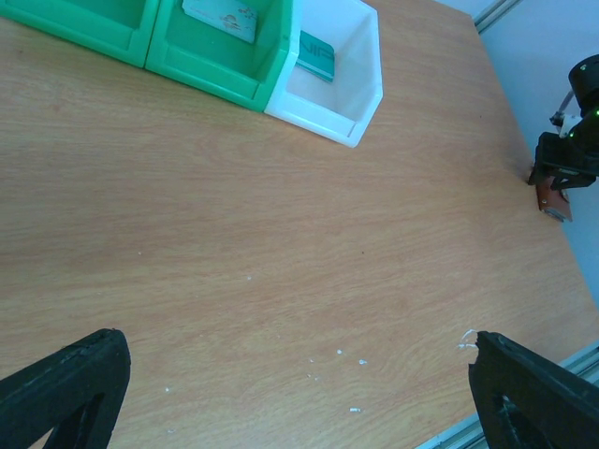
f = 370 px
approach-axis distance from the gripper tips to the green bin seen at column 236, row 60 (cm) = 39.7
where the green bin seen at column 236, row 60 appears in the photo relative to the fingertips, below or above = above
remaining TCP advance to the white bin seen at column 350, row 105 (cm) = 40.1
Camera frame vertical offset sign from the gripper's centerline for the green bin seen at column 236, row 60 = up
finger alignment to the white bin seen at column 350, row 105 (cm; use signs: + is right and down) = [6.0, -0.4]
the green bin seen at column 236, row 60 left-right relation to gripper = left
